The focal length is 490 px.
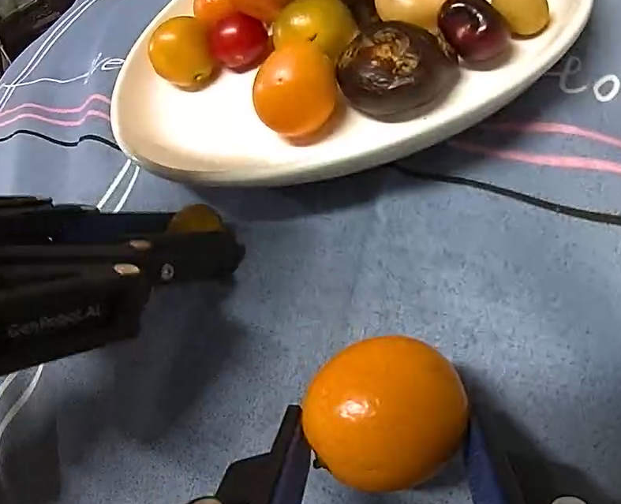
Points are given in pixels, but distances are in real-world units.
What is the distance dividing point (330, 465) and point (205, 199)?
14.9 cm

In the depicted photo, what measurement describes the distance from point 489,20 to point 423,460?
166 mm

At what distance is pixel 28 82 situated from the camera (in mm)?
430

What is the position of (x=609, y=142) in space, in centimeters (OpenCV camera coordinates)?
(10.7, -4.3, 15.0)

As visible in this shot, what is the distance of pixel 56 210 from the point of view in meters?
0.17

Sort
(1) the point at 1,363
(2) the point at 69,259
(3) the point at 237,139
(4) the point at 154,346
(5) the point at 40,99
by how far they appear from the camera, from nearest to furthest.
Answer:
(1) the point at 1,363, (2) the point at 69,259, (4) the point at 154,346, (3) the point at 237,139, (5) the point at 40,99

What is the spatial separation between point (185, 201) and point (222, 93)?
66 mm

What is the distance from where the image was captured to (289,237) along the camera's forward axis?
18.6 centimetres

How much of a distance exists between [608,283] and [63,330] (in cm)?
15.2

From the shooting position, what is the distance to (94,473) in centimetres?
17.0

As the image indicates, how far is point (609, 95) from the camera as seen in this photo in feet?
0.53

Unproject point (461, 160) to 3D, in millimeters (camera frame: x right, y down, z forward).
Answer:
(55, -35, 173)

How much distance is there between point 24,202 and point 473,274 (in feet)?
0.57

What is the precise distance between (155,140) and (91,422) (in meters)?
0.13

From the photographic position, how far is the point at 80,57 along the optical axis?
1.338 feet

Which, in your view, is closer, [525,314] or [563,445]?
[563,445]

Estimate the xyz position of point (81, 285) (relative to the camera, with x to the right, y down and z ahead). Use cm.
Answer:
(-5.5, 0.7, 10.7)

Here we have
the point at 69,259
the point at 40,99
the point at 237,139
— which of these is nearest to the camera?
the point at 69,259

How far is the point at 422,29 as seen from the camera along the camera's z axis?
0.18 m

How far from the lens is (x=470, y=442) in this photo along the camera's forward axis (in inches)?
4.01

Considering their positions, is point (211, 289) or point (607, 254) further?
point (211, 289)

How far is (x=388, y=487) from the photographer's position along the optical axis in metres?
0.10
